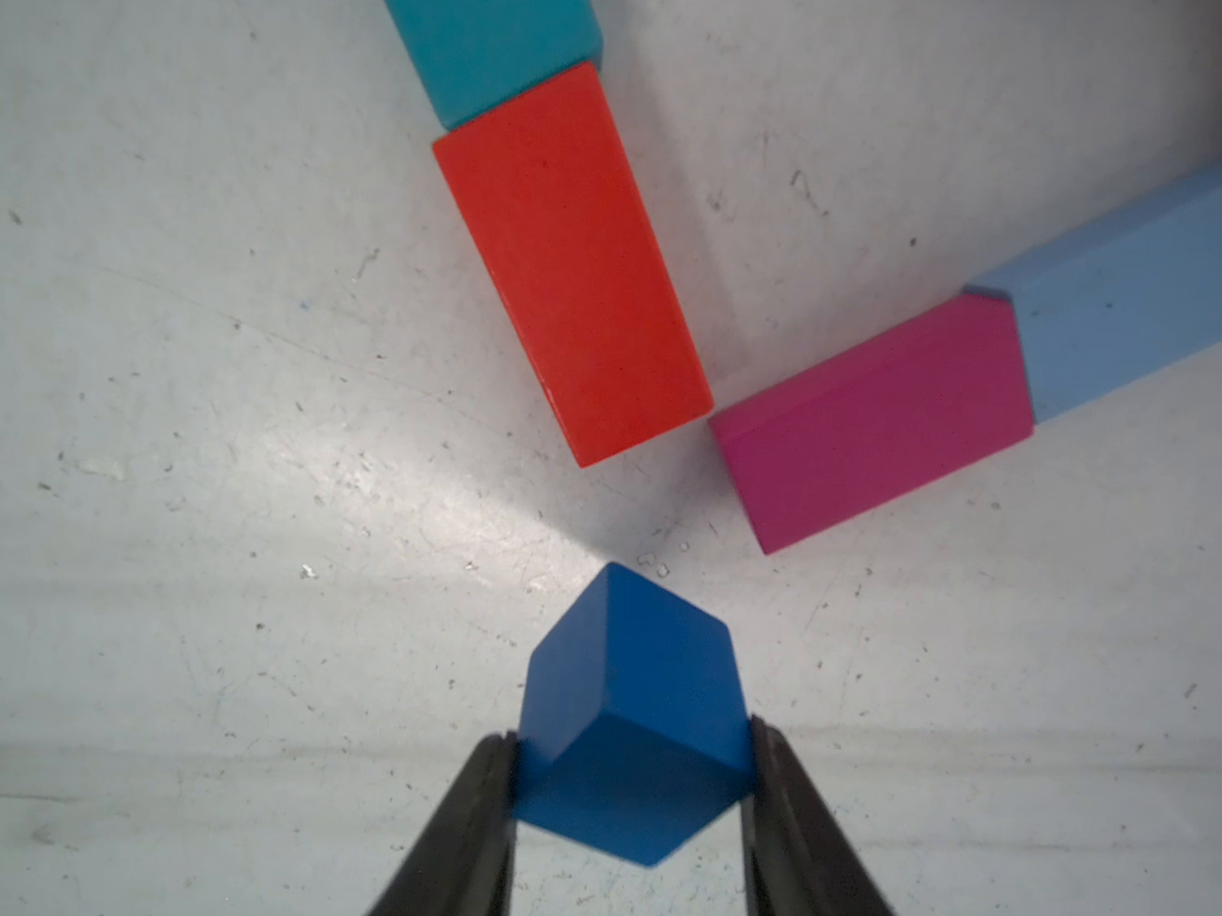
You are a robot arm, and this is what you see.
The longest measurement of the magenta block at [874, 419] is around 0.061m.
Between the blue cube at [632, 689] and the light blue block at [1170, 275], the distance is 0.124m.
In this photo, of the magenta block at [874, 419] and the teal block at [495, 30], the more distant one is the magenta block.
